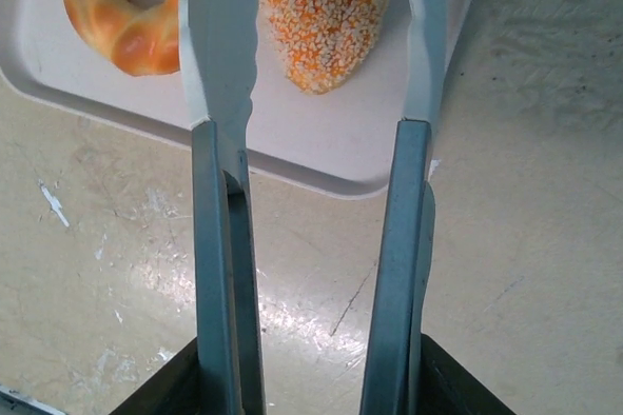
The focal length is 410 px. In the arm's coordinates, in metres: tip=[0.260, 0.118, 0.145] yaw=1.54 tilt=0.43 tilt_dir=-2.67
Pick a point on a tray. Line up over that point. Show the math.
Tray: pixel (73, 82)
Going straight down, the gripper lands at: (366, 245)
Error right in the picture ≈ -0.183 m
Error up in the picture ≈ 0.098 m
Picture right, in the arm's axes = (cos(yaw), sin(yaw)) = (cos(1.54), sin(1.54)) = (0.031, 1.000)
Picture up, in the arm's axes = (-sin(yaw), cos(yaw)) = (-1.000, 0.031)
Move = error right × picture right + error up × picture up = -0.183 × (0.031, 1.000) + 0.098 × (-1.000, 0.031) = (-0.104, -0.180) m
New position = tip + move = (0.260, 0.118) + (-0.104, -0.180) = (0.156, -0.062) m
Distance to move = √((-0.104)² + (-0.180)²) = 0.208 m
Lined up to begin with (within 0.02 m)? 0.208 ≥ 0.02, so no
